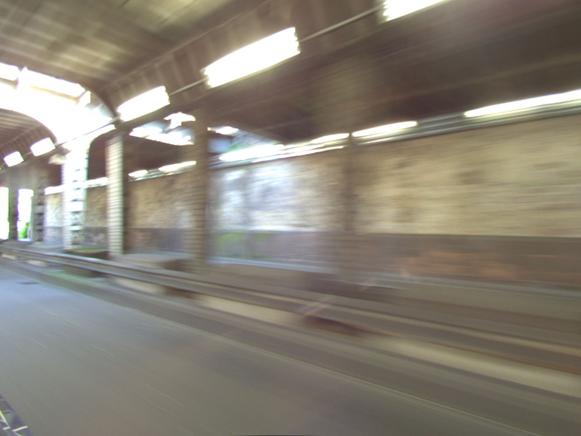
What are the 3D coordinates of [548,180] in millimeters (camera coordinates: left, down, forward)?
(-5961, -857, 8596)

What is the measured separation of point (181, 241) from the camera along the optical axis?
57.8 ft

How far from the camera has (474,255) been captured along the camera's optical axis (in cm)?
944

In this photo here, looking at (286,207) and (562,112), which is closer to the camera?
(562,112)

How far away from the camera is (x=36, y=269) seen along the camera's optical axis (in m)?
10.4

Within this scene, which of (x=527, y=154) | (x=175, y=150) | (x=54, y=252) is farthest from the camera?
(x=175, y=150)

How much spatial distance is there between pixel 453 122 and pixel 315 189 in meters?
4.79

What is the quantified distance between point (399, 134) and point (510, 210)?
3.53m

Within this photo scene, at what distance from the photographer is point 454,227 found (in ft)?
32.2

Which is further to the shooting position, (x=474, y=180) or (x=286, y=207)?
(x=286, y=207)

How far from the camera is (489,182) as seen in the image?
9.35 metres

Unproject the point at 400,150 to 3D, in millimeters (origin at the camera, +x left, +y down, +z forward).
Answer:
(-3233, -1941, 10805)

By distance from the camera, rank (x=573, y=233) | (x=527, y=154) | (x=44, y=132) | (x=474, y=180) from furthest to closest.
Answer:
(x=44, y=132), (x=474, y=180), (x=527, y=154), (x=573, y=233)

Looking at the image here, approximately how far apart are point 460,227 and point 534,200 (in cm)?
173

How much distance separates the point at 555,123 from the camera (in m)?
8.52

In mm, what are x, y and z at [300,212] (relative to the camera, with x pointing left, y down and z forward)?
(-354, -192, 13163)

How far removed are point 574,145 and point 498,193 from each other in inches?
69.4

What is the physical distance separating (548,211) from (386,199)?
3.95 m

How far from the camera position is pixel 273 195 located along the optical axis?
13971 millimetres

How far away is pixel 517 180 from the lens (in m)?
8.98

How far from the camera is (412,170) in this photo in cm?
1061

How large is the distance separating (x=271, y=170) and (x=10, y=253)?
1073 centimetres
